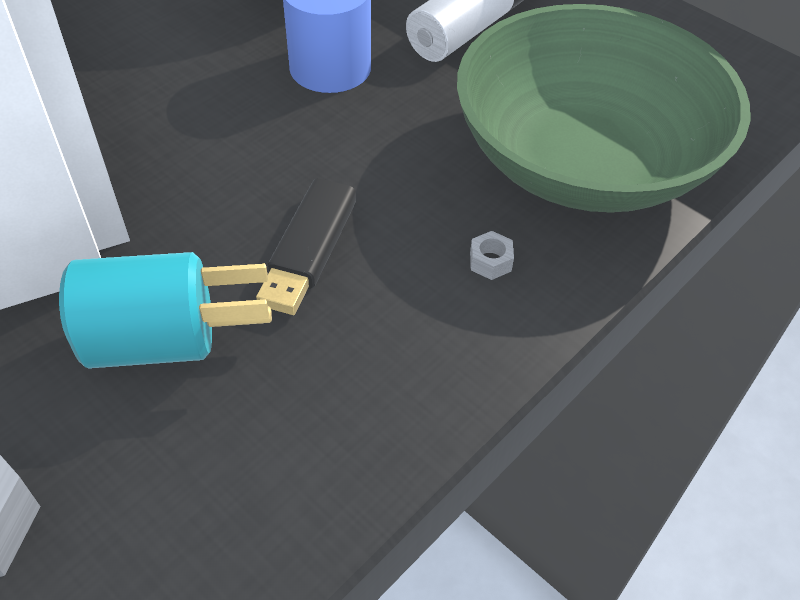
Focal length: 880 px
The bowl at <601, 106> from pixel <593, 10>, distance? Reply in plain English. Roughly 3.4 centimetres.
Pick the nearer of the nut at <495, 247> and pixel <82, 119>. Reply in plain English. It's pixel <82, 119>.
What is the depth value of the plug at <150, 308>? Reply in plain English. 22.9 centimetres from the camera.
